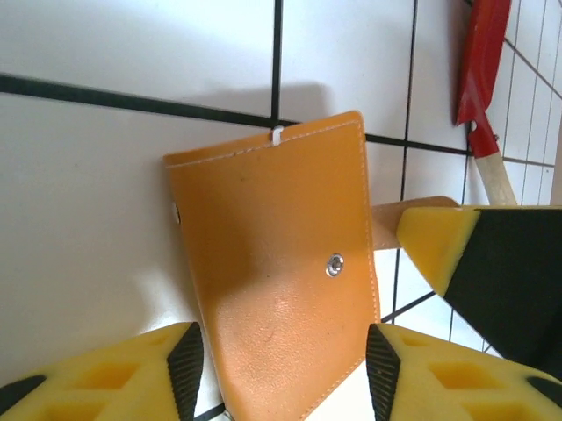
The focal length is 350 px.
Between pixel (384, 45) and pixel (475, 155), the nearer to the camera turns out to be pixel (384, 45).
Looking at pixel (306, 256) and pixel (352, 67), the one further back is pixel (352, 67).
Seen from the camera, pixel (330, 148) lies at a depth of 12 centimetres.
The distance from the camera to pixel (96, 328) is 9 centimetres.
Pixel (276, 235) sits 11 centimetres from the camera.
